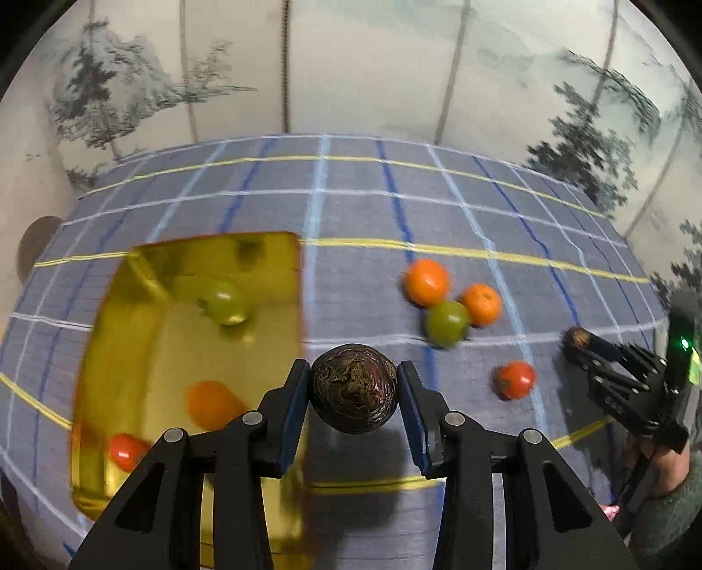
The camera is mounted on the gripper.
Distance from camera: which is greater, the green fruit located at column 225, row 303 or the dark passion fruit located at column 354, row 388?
green fruit

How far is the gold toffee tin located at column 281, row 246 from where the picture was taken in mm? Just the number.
219

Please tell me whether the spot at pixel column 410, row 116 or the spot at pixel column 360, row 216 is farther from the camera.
spot at pixel column 410, row 116

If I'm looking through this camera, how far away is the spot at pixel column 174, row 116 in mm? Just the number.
745

